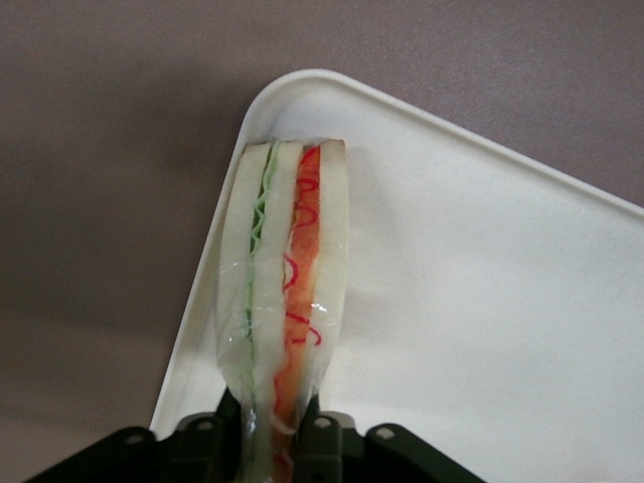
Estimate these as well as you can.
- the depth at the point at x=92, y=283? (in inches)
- 8.5 inches
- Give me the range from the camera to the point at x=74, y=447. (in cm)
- 25.9 centimeters
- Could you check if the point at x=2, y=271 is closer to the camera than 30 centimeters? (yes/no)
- Yes
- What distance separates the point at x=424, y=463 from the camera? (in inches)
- 3.8 inches
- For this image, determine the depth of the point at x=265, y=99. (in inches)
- 6.9 inches
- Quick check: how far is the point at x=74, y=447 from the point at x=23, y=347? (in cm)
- 7.9 centimeters
